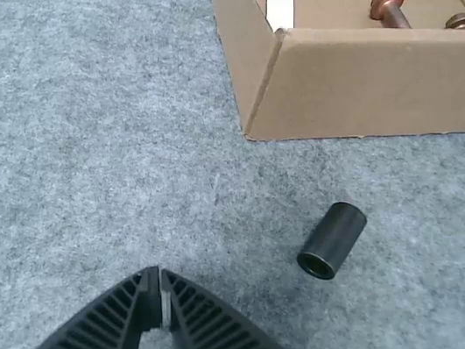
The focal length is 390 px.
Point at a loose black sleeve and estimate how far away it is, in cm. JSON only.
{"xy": [332, 240], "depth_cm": 17.6}
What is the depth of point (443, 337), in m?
0.18
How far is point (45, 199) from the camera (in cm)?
18.8
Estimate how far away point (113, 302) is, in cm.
10.9
